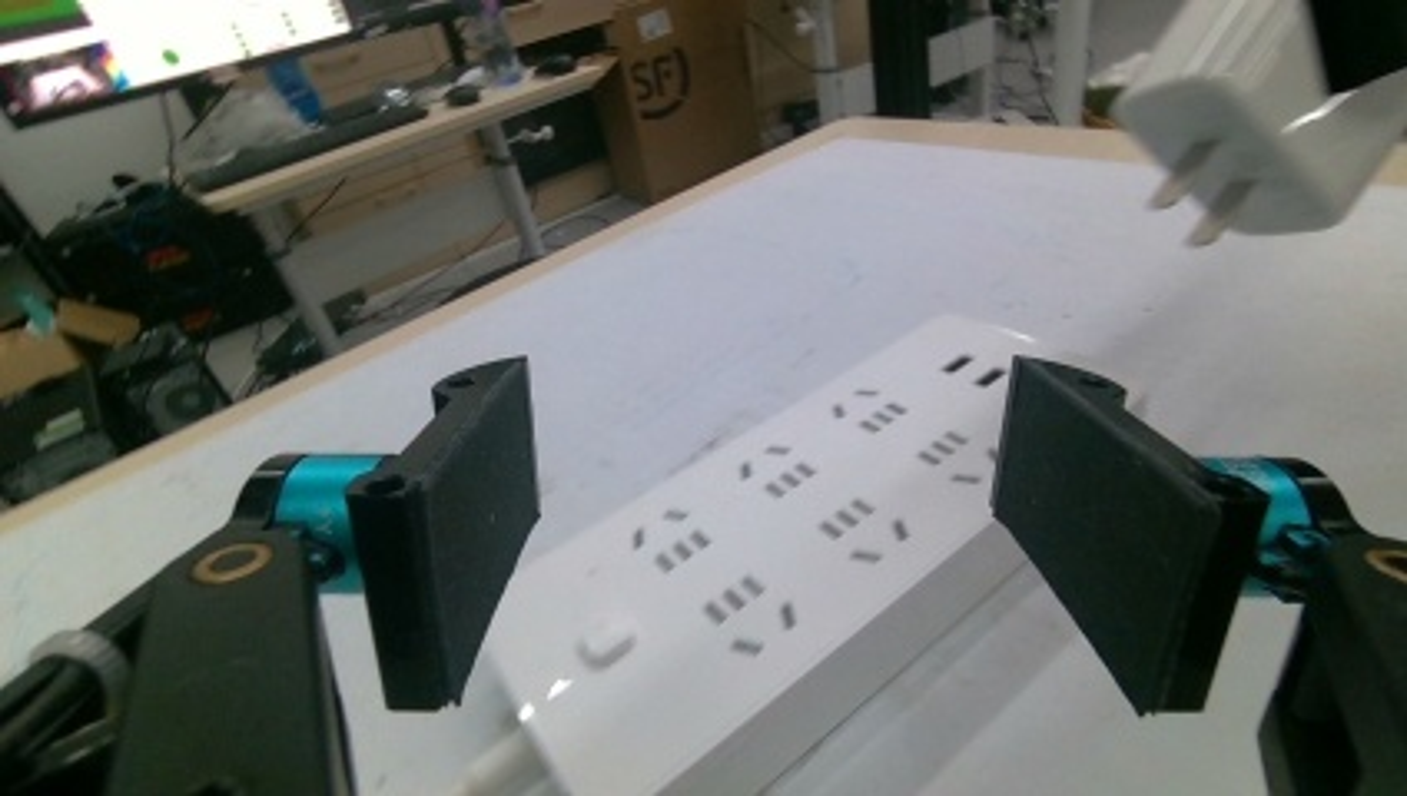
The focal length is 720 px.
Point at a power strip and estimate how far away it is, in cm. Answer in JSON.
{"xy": [711, 625], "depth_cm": 18.8}
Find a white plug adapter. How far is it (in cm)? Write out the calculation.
Pixel: (1272, 147)
Edge pixels: (1152, 57), (1355, 196)
Apparent size = sqrt((1355 - 1152)^2 + (196 - 57)^2) = 246 px
True size: about 4.8 cm
Depth = focal length * true size / apparent size = 720 * 4.8 / 246 = 14.0 cm
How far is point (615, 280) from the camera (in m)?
0.463
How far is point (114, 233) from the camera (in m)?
2.170
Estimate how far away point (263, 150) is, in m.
1.336
